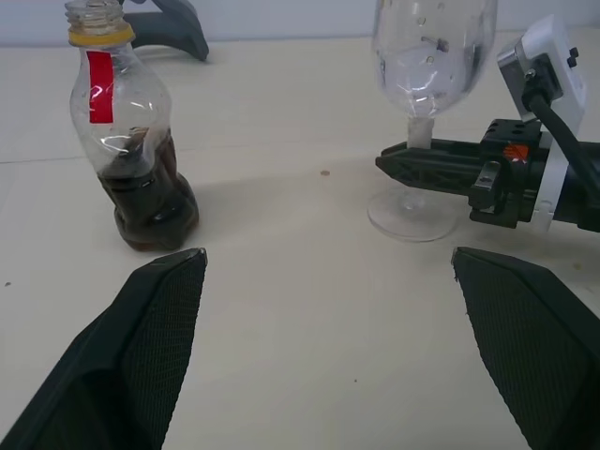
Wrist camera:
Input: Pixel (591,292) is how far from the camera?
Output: I'd estimate 24.0 cm.
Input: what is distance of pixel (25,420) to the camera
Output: 5.3 cm, roughly.
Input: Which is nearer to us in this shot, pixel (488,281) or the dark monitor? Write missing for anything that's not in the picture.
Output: missing
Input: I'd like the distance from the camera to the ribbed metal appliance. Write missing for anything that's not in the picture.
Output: missing
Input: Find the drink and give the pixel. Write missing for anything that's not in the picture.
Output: (151,201)
